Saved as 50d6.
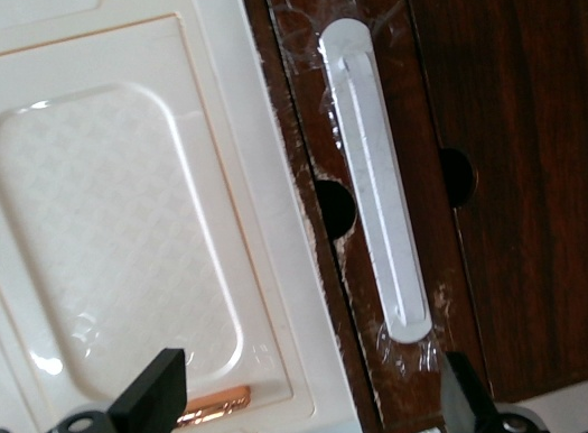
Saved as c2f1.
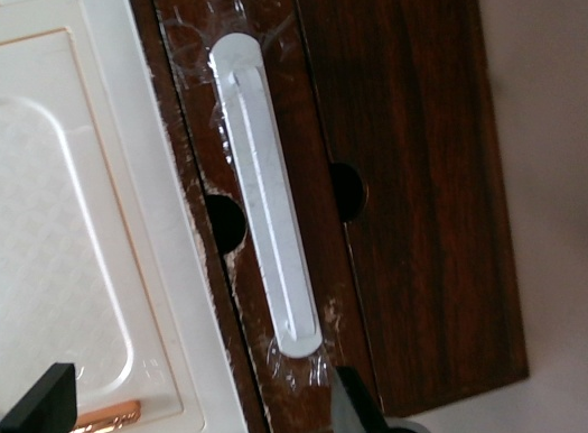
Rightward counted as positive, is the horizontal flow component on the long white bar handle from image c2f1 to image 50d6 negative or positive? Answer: Positive
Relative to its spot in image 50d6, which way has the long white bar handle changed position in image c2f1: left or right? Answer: Left
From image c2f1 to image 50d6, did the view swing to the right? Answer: No
